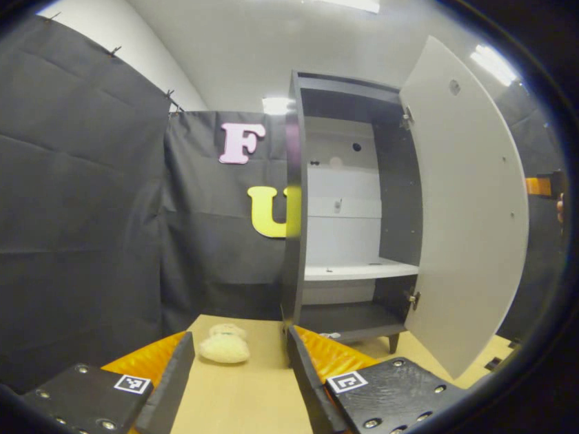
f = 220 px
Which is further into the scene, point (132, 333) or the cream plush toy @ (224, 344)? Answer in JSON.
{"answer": "point (132, 333)"}
